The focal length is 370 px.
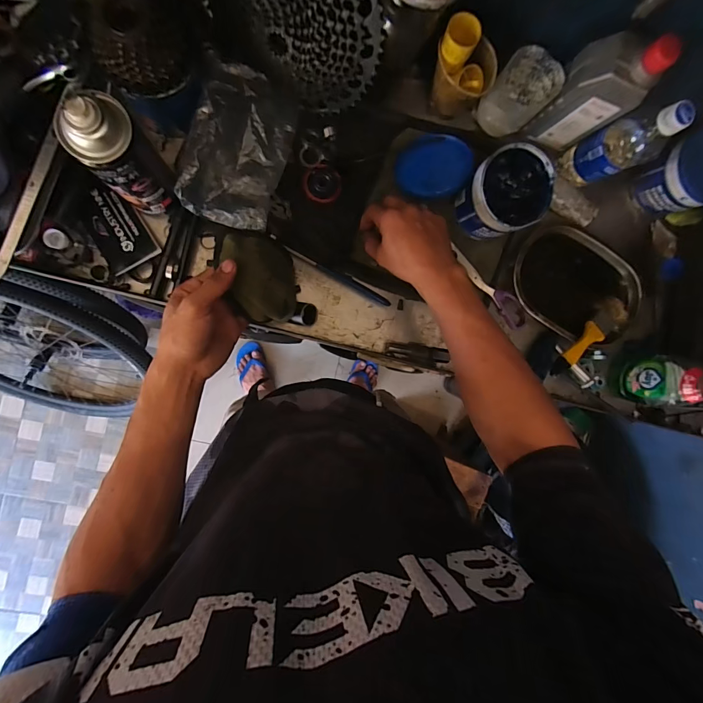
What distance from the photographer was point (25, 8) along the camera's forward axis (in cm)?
37.6

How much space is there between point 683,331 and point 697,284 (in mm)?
74

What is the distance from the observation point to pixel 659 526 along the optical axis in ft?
3.041

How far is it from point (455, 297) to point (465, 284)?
0.020 meters

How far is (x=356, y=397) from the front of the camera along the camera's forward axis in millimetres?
511

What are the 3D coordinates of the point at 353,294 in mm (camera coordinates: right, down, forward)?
(4, -81, 527)

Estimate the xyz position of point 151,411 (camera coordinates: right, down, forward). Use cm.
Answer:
(-20.0, 6.0, 36.9)

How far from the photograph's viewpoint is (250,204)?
19.07 inches

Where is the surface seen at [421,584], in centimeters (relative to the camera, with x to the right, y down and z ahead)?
(3.9, 13.0, 20.6)

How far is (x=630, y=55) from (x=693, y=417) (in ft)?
1.897

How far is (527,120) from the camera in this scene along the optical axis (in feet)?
1.610

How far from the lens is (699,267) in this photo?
0.565 meters

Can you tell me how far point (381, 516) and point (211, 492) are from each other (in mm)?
210

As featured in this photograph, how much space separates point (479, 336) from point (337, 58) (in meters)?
0.350

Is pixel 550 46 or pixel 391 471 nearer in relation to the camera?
pixel 391 471

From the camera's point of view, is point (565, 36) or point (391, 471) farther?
point (565, 36)

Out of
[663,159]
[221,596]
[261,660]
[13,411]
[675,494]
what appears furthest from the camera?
[13,411]

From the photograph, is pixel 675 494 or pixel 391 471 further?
pixel 675 494

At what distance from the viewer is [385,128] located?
524 mm

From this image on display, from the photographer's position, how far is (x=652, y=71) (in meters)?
0.393

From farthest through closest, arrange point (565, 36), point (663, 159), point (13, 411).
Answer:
point (13, 411) > point (663, 159) > point (565, 36)

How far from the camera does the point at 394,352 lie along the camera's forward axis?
0.527 meters

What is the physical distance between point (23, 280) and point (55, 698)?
0.862 meters
